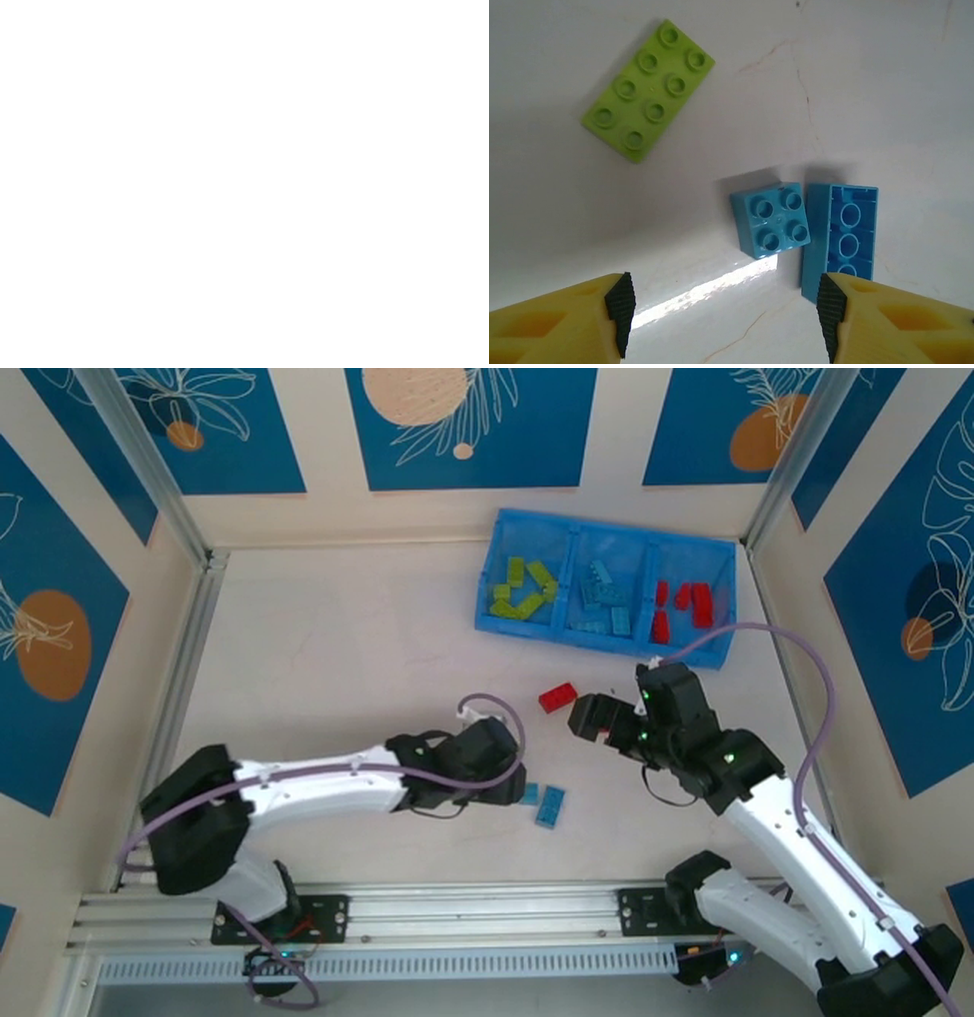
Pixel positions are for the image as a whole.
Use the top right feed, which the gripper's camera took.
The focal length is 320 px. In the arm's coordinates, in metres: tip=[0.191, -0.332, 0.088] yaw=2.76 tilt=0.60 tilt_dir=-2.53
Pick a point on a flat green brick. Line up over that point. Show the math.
Flat green brick: pixel (649, 90)
Where the gripper would land: (678, 247)
Offset right in the picture ~ -0.015 m
Offset up in the picture ~ 0.075 m
Picture right, in the arm's axes = (cos(yaw), sin(yaw)) = (cos(2.76), sin(2.76)) = (-0.928, 0.372)
Picture up, in the arm's axes = (-sin(yaw), cos(yaw)) = (-0.372, -0.928)
Move = offset right * picture right + offset up * picture up = -0.015 * (-0.928, 0.372) + 0.075 * (-0.372, -0.928) = (-0.014, -0.075) m
Goal = tip + move = (0.191, -0.332) + (-0.014, -0.075) = (0.177, -0.407) m
Distance to move = sqrt((-0.014)**2 + (-0.075)**2) = 0.076 m
Lined up before moving (within 0.02 m)? 0.076 >= 0.02, so no
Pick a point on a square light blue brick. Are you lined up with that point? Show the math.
Square light blue brick: pixel (771, 220)
Where the gripper would land: (678, 247)
Offset right in the picture ~ 0.042 m
Offset up in the picture ~ 0.014 m
Picture right, in the arm's axes = (cos(yaw), sin(yaw)) = (cos(2.76), sin(2.76)) = (-0.928, 0.372)
Picture up, in the arm's axes = (-sin(yaw), cos(yaw)) = (-0.372, -0.928)
Move = offset right * picture right + offset up * picture up = 0.042 * (-0.928, 0.372) + 0.014 * (-0.372, -0.928) = (-0.044, 0.003) m
Goal = tip + move = (0.191, -0.332) + (-0.044, 0.003) = (0.147, -0.329) m
Distance to move = sqrt((-0.044)**2 + 0.003**2) = 0.044 m
Lined up (within 0.02 m)? 0.044 >= 0.02, so no
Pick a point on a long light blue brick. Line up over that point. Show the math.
Long light blue brick: pixel (841, 236)
Where the gripper would land: (678, 247)
Offset right in the picture ~ 0.082 m
Offset up in the picture ~ 0.004 m
Picture right, in the arm's axes = (cos(yaw), sin(yaw)) = (cos(2.76), sin(2.76)) = (-0.928, 0.372)
Picture up, in the arm's axes = (-sin(yaw), cos(yaw)) = (-0.372, -0.928)
Move = offset right * picture right + offset up * picture up = 0.082 * (-0.928, 0.372) + 0.004 * (-0.372, -0.928) = (-0.078, 0.027) m
Goal = tip + move = (0.191, -0.332) + (-0.078, 0.027) = (0.113, -0.305) m
Distance to move = sqrt((-0.078)**2 + 0.027**2) = 0.083 m
Lined up before moving (within 0.02 m)? 0.083 >= 0.02, so no
